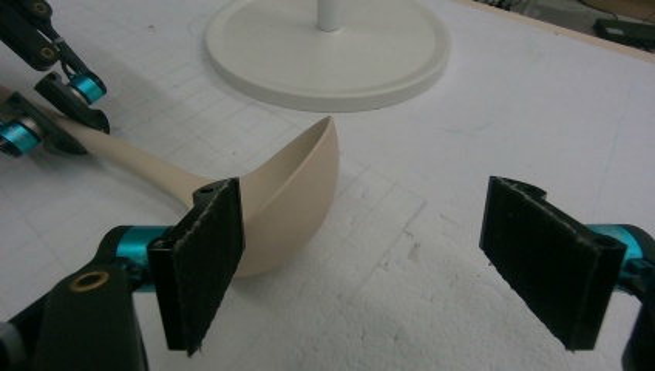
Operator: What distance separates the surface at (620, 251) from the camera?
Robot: ~6.3 cm
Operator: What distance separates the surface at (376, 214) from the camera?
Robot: ~17.7 cm
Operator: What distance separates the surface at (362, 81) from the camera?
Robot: ~23.8 cm
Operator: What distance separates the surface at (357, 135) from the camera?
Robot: ~21.7 cm
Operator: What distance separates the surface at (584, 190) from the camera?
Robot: ~18.9 cm
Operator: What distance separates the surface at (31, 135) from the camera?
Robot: ~16.8 cm
